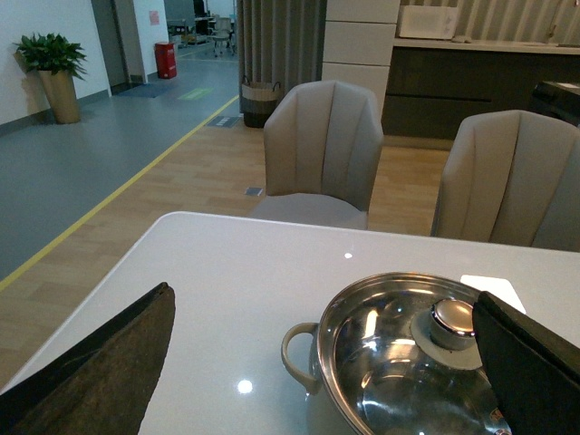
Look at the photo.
<question>distance camera the spot at pixel (85, 351)
A: 0.9 centimetres
B: 7.1 centimetres
C: 1.8 centimetres
D: 3.6 centimetres</question>
<answer>B: 7.1 centimetres</answer>
<question>What's the z-distance of the spot at pixel (530, 128) from the camera?
A: 106.0 centimetres
B: 56.9 centimetres</question>
<answer>A: 106.0 centimetres</answer>
<question>Find the distance between the spot at pixel (362, 194) and the camera.
A: 145.8 centimetres
B: 257.2 centimetres</question>
<answer>A: 145.8 centimetres</answer>
<question>Tell me the distance from the camera to the spot at pixel (557, 154).
A: 191.3 centimetres
B: 103.8 centimetres
C: 56.3 centimetres</question>
<answer>B: 103.8 centimetres</answer>
<question>Guess how far the spot at pixel (322, 91) is from the lens.
A: 71.0 centimetres
B: 564.7 centimetres
C: 283.0 centimetres
D: 141.8 centimetres</question>
<answer>D: 141.8 centimetres</answer>
<question>The spot at pixel (188, 371) vs the spot at pixel (58, 408): is the first one farther from the camera?
A: Yes
B: No</question>
<answer>A: Yes</answer>
